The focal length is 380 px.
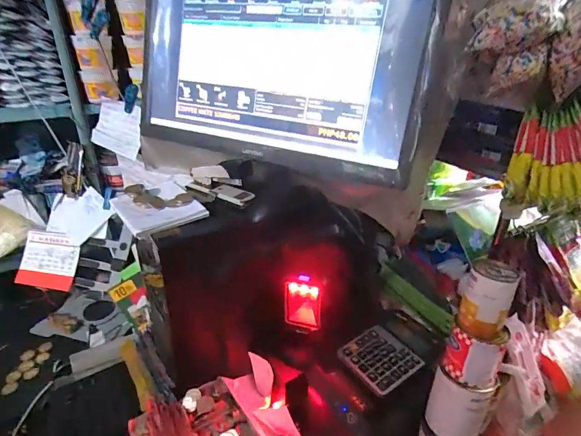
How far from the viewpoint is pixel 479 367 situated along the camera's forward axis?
494 mm

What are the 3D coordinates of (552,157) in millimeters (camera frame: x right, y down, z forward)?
(310, -71, 449)

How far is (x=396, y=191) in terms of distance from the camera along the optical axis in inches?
19.18

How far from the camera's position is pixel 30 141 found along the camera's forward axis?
3.690 feet

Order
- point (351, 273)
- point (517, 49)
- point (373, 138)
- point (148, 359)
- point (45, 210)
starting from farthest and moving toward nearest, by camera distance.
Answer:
point (45, 210), point (351, 273), point (148, 359), point (373, 138), point (517, 49)

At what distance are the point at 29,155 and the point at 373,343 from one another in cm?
116.3

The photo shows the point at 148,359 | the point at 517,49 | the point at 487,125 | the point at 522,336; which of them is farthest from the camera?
the point at 148,359

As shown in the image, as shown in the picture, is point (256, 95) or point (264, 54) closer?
point (256, 95)

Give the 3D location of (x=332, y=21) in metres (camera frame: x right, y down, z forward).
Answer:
(0.051, -0.243, 0.468)

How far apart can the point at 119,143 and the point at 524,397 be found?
0.92 metres

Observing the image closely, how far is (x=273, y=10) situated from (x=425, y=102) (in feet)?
0.81

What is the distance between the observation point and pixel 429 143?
0.46 m

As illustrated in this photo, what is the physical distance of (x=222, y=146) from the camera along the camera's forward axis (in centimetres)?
61.1

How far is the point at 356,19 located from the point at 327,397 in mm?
525

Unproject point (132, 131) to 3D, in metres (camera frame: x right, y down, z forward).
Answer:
(-0.359, -0.197, 0.862)

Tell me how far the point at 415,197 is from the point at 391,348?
0.890 feet

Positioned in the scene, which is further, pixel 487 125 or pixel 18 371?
pixel 18 371

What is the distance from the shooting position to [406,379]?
0.57m

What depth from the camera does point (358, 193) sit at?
1.730 feet

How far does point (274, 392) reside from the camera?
62.0 cm

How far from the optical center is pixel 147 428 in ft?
1.86

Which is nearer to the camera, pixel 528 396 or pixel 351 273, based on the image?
pixel 528 396

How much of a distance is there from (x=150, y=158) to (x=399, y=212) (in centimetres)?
49.8
